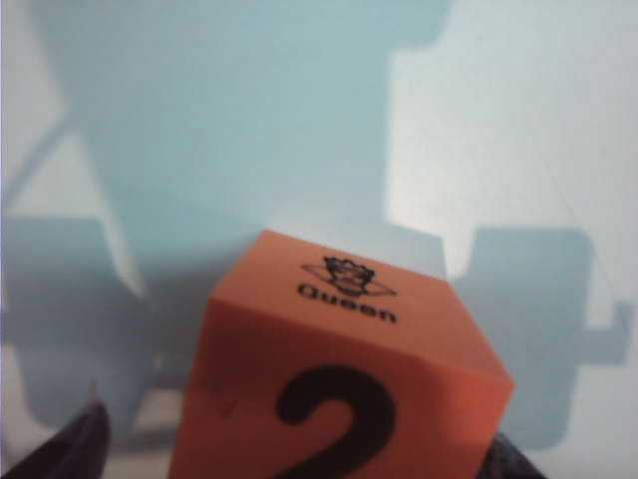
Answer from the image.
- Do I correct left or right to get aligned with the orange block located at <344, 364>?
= right
